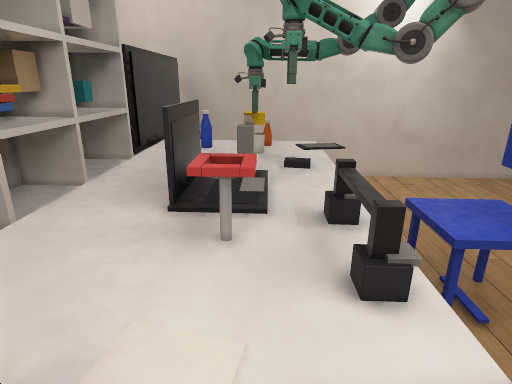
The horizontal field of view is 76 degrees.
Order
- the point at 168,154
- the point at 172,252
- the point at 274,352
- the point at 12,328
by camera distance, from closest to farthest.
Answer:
1. the point at 274,352
2. the point at 12,328
3. the point at 172,252
4. the point at 168,154

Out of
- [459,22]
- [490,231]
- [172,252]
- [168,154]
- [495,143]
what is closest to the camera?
[172,252]

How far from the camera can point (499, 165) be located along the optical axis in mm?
3842

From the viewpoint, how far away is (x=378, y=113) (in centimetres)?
370.6

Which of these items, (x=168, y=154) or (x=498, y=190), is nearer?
(x=168, y=154)

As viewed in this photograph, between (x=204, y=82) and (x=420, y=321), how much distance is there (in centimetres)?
360.1

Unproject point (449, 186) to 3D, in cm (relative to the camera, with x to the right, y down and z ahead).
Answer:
(210.1, -6.0, 356.4)

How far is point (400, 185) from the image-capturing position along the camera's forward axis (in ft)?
11.751

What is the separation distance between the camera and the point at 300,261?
0.598 meters

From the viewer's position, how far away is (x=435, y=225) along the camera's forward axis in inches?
57.02

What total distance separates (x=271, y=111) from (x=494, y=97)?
8.043 ft

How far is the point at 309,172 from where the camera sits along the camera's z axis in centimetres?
119.6

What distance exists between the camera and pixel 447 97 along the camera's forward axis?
3.626 metres

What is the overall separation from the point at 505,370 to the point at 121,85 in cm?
246.3

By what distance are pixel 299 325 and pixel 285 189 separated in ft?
1.946

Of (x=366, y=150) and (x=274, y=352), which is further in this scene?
(x=366, y=150)

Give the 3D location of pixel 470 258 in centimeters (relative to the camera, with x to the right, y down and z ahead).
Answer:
(136.6, 42.3, 209.0)

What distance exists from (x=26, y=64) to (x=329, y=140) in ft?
9.908

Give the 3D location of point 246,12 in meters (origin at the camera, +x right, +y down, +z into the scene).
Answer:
(-0.099, -1.878, 3.433)

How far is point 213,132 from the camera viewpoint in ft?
12.603

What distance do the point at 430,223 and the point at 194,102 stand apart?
1169 mm

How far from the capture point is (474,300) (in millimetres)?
1683

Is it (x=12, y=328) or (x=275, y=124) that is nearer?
(x=12, y=328)
